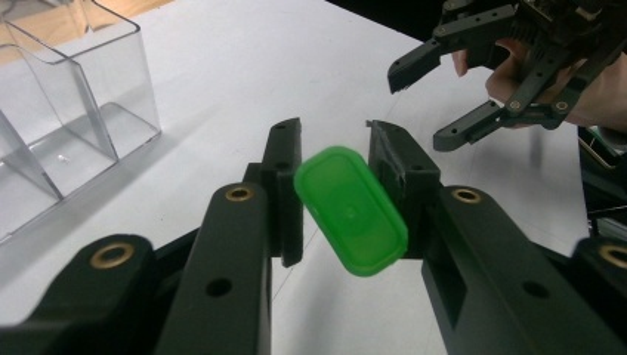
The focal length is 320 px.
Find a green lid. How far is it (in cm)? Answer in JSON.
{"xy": [340, 191], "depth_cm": 8.1}
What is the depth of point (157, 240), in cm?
19.8
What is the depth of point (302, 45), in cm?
38.8
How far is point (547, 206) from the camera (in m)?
0.29
